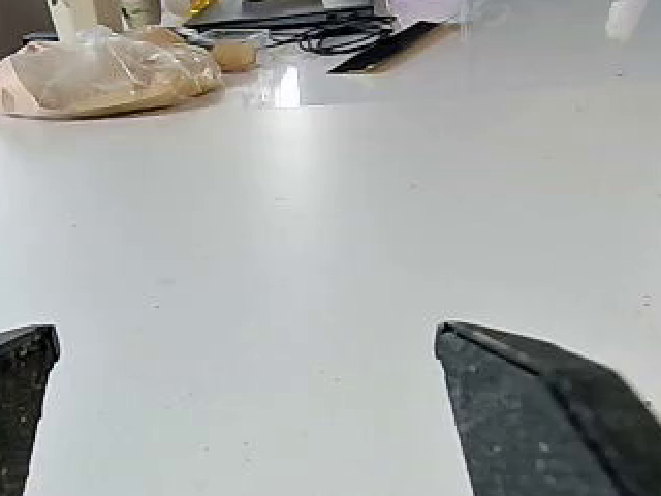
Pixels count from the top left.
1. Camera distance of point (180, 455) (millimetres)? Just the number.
190
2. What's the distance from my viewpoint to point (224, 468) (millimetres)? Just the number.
186
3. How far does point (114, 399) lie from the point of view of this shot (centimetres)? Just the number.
21.2
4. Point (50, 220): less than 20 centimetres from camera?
No
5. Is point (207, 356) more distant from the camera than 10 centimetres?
Yes
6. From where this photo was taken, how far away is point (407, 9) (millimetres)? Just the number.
840
